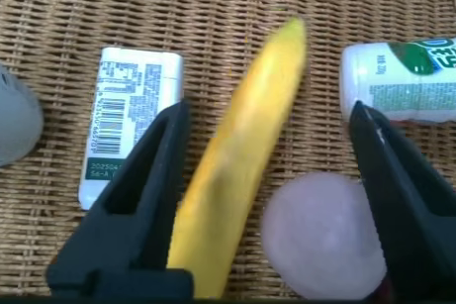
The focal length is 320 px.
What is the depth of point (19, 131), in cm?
15.4
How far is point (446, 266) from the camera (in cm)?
7.1
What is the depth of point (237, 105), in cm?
18.7
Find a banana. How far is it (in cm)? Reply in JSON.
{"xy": [238, 154], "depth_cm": 17.4}
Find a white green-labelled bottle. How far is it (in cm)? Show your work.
Pixel: (454, 76)
Opposite edges: (451, 39), (453, 120)
Apparent size = √((453 − 451)² + (120 − 39)²) = 81 px
Actual size ≈ 4.7 cm
Depth = focal length × actual size / apparent size = 320 × 4.7 / 81 = 18.6 cm
